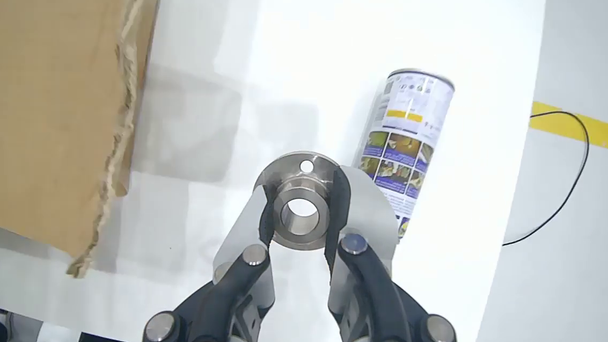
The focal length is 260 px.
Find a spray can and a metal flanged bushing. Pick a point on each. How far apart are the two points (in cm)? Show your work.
Spray can: pixel (406, 126), depth ≈ 23.7 cm
Metal flanged bushing: pixel (301, 175), depth ≈ 12.7 cm
Offset across the image ≈ 10.0 cm
Depth offset = 23.7 - 12.7 = 11.0 cm
Straight-line distance = sqrt(offset across the image^2 + depth offset^2) = sqrt(10.0^2 + 11.0^2) = 14.9 cm
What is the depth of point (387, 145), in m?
0.239
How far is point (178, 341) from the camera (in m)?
0.066
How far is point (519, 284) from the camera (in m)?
0.915
